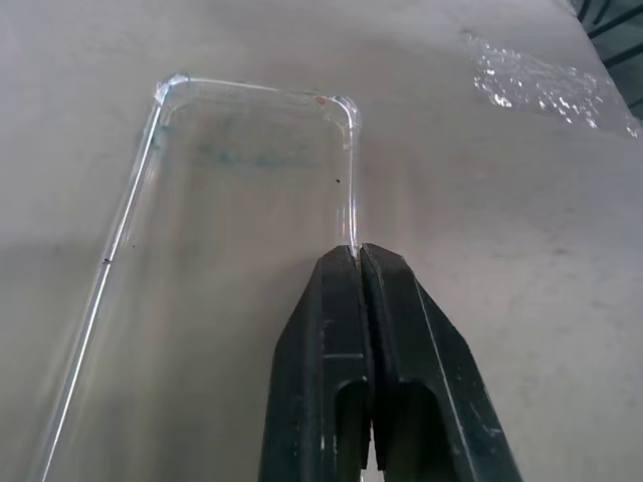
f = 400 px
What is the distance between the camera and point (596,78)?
0.190 m
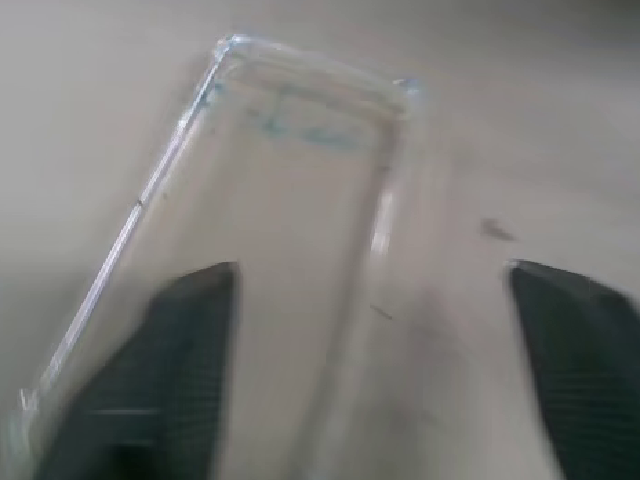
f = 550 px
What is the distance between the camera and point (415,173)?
0.144 m
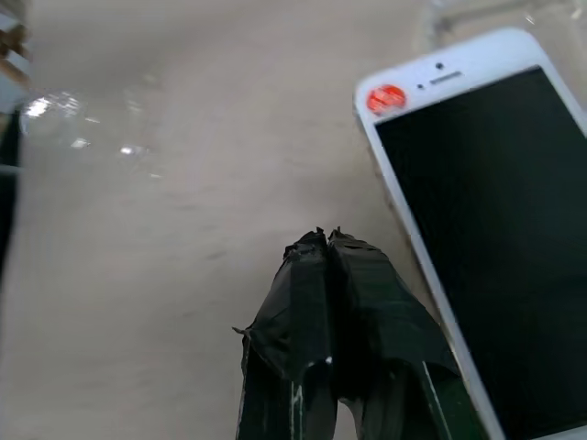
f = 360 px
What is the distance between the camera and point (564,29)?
0.112 m
